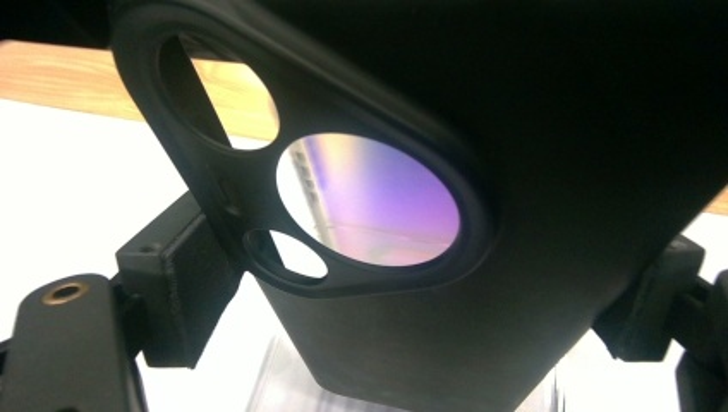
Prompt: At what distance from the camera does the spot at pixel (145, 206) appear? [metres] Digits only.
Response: 0.275

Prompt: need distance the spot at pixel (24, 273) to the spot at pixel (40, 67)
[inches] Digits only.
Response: 11.9

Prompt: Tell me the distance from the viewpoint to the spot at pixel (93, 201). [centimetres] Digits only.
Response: 28.7

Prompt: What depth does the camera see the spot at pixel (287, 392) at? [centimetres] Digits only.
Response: 19.1

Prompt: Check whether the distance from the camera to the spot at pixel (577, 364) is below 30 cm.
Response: yes

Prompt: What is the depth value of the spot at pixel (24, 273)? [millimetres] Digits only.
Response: 263

